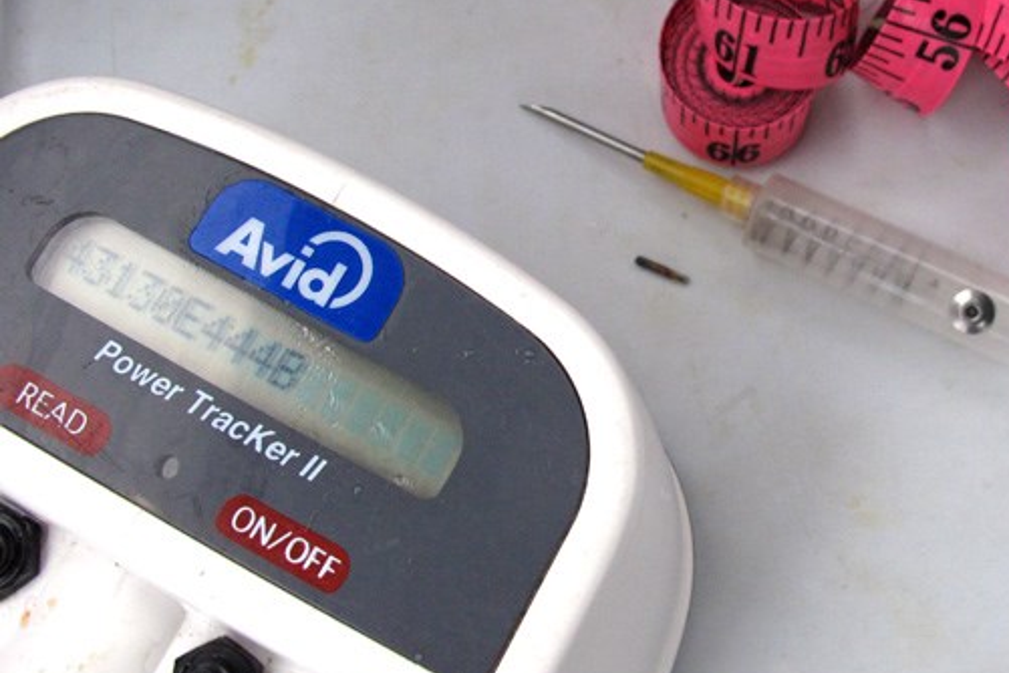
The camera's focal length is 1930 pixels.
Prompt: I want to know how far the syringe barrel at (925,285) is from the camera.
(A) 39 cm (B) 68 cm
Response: (A)

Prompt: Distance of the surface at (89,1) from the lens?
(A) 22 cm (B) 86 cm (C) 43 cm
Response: (C)

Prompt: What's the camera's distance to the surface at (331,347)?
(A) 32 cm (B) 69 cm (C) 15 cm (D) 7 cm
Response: (A)

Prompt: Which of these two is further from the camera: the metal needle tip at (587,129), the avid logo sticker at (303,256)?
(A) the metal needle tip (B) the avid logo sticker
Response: (A)

